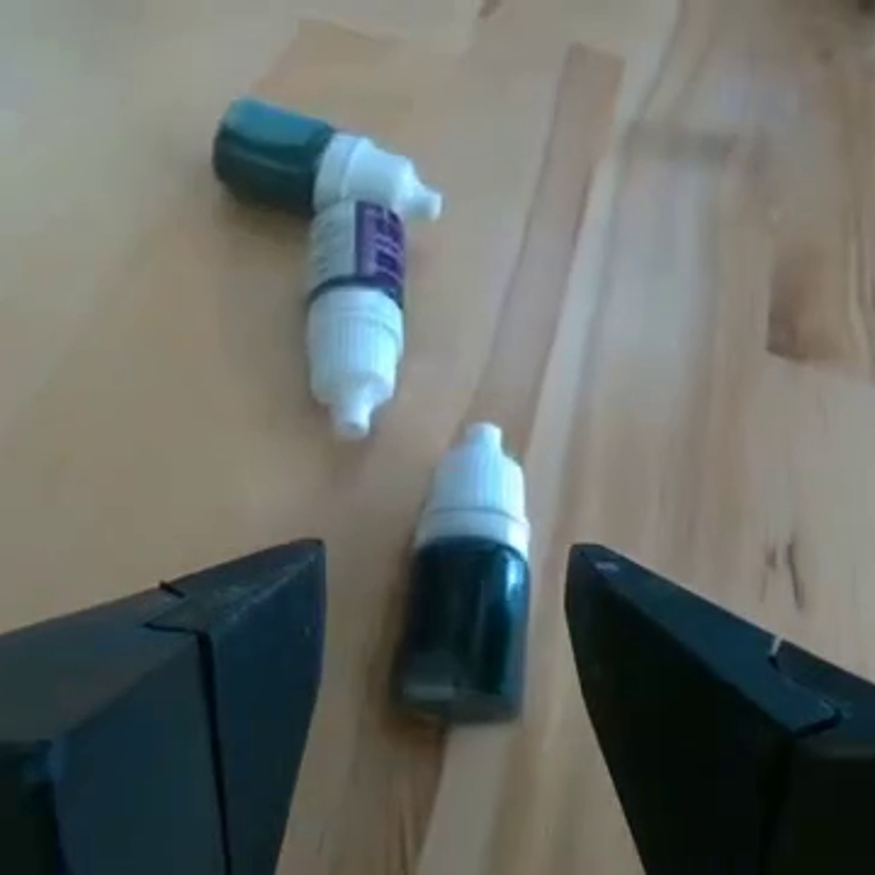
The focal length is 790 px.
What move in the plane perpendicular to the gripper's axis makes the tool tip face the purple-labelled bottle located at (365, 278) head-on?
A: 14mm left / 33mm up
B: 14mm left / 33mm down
A
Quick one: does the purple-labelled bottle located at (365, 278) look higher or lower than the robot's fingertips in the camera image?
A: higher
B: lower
A
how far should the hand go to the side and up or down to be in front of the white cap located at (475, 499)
4mm right / 4mm up.
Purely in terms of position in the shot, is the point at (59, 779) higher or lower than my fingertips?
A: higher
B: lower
B
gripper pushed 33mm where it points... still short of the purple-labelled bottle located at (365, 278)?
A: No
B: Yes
B
